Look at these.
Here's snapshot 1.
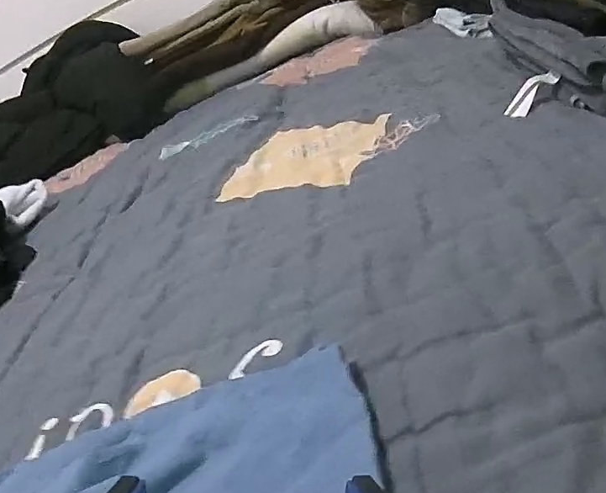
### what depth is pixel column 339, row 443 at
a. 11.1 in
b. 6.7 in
a.

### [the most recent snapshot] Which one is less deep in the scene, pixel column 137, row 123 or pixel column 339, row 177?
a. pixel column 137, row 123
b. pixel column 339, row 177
b.

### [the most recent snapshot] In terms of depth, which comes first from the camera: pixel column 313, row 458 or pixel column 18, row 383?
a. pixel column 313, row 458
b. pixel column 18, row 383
a.

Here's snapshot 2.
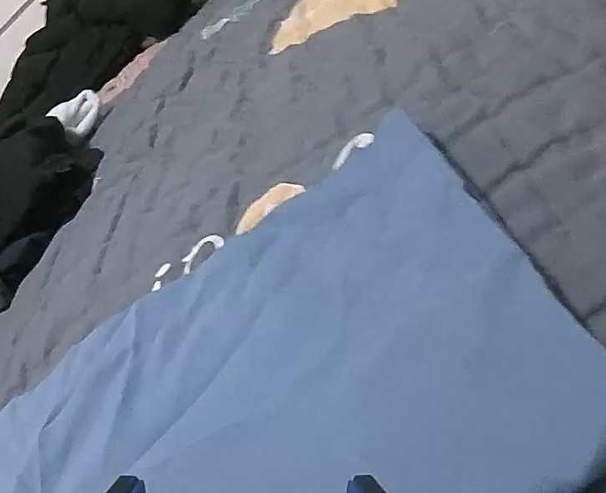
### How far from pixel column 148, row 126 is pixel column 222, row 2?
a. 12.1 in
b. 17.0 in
b.

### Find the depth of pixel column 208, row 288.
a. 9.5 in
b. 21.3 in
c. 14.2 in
c.

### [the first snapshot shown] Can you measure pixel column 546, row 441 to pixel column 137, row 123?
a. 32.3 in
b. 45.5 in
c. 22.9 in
b.

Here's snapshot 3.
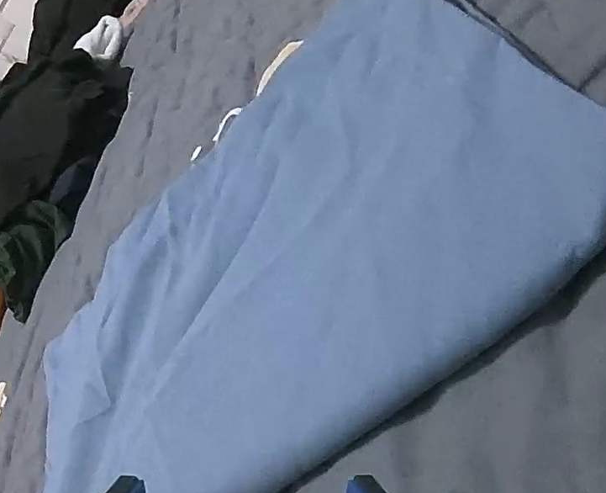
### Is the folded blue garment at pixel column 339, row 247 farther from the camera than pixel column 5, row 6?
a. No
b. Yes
a.

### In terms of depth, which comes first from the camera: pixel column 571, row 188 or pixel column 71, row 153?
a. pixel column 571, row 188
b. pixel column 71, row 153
a.

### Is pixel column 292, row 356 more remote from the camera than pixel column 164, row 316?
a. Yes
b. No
b.

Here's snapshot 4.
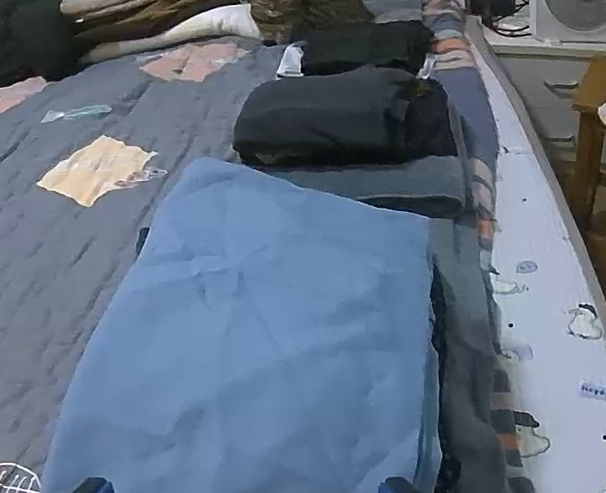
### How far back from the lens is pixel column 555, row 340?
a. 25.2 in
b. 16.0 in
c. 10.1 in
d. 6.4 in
a.

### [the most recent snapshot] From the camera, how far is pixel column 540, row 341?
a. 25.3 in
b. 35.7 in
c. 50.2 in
a.

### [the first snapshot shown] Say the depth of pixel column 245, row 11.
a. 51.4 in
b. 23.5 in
a.

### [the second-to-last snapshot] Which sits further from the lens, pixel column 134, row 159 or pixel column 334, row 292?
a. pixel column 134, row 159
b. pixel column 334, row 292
a.

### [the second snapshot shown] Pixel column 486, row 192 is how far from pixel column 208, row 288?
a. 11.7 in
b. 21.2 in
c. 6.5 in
c.

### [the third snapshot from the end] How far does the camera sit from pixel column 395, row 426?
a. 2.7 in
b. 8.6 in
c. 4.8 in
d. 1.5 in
b.

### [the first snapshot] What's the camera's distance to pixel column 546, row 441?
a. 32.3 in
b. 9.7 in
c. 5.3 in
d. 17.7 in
b.

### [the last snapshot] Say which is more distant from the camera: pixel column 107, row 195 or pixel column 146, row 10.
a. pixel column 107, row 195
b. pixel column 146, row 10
b.

